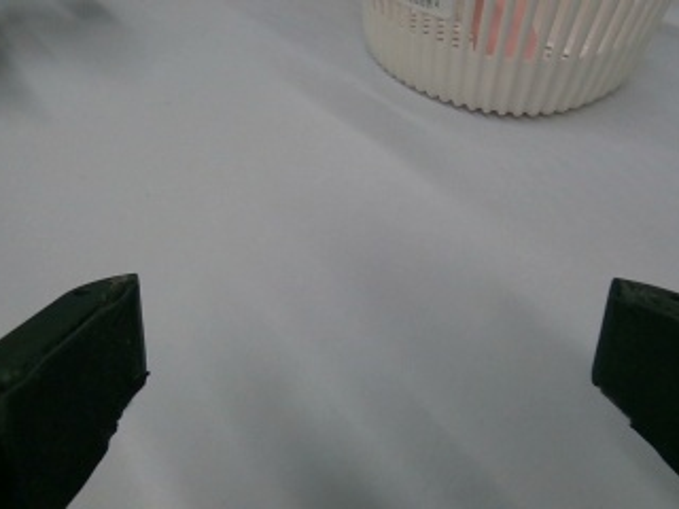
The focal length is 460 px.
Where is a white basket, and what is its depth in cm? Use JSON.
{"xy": [540, 77], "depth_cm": 20.2}
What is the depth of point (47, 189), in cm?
22.0
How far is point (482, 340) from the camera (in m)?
0.151
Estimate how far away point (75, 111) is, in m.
0.263
